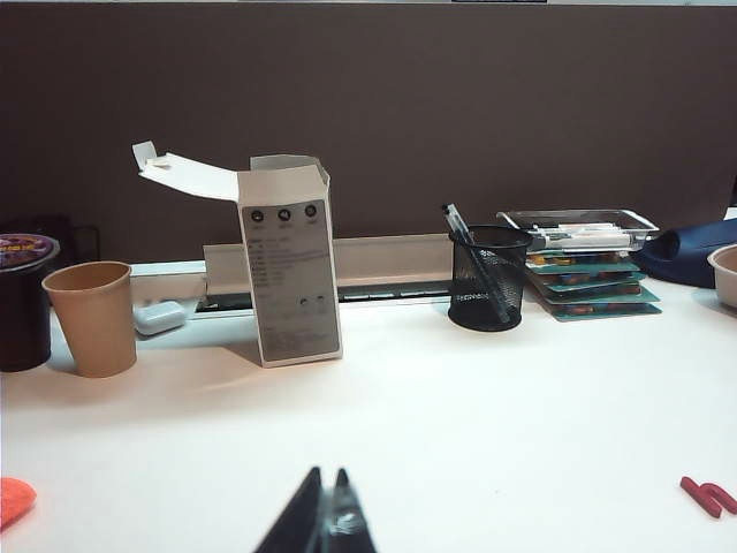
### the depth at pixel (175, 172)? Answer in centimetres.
Looks like 47.7cm.

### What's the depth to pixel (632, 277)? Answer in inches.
Looks like 25.0in.

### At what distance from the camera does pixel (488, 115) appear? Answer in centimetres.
It's roughly 70.6cm from the lens.

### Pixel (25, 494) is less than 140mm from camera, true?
No.

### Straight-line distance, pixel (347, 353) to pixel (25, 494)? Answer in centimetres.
Somewhere around 28.0cm.

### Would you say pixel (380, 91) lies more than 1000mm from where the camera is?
No.

